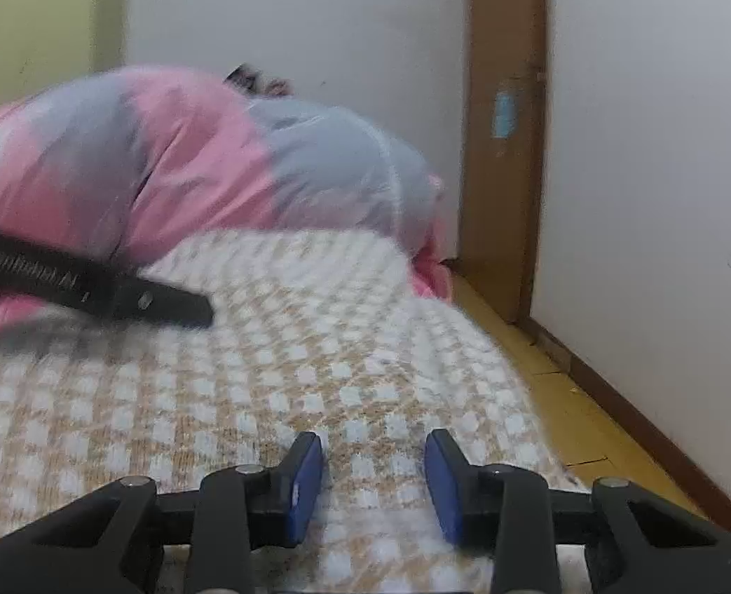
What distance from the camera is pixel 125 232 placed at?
0.636 metres

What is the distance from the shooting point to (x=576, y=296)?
1570mm

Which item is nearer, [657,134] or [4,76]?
[657,134]

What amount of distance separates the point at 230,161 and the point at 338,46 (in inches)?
80.94

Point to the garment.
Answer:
(222, 384)

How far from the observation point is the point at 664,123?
1.085 meters

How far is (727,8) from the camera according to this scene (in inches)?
30.51

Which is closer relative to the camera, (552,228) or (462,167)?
(552,228)

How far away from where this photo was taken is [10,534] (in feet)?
0.203

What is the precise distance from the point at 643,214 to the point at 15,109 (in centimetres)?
135.1

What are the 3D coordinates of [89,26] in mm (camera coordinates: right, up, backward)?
(-1213, 1225, -1882)

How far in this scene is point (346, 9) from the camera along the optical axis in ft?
7.740

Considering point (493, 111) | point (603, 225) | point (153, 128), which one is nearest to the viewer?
point (153, 128)

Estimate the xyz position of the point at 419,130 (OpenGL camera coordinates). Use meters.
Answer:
(0.269, 0.842, -2.556)

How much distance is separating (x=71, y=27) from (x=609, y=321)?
2425mm

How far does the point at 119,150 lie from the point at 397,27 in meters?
2.200

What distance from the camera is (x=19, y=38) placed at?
181.9 centimetres

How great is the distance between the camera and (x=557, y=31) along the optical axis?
153.2cm
